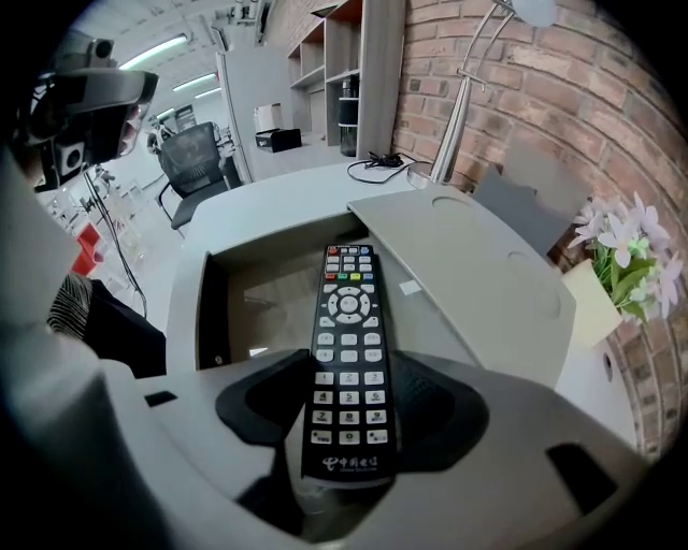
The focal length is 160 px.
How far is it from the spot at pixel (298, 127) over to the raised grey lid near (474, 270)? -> Roughly 1401mm in a straight line.
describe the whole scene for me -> A gripper holds a black remote control over an open compartment in a pale desk or table, with a lamp and pink-white flowers off to the right by a brick wall. Behind it there's a shelving unit, a black office chair and a bright room with strip lights on the ceiling.
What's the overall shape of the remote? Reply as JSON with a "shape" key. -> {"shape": "long rectangle"}
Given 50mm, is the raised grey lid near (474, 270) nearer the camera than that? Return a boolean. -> false
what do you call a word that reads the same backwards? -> A palindrome
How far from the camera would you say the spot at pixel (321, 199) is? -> About 261mm.
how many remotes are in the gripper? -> Just one
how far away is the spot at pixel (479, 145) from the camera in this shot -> Looks like 251mm.
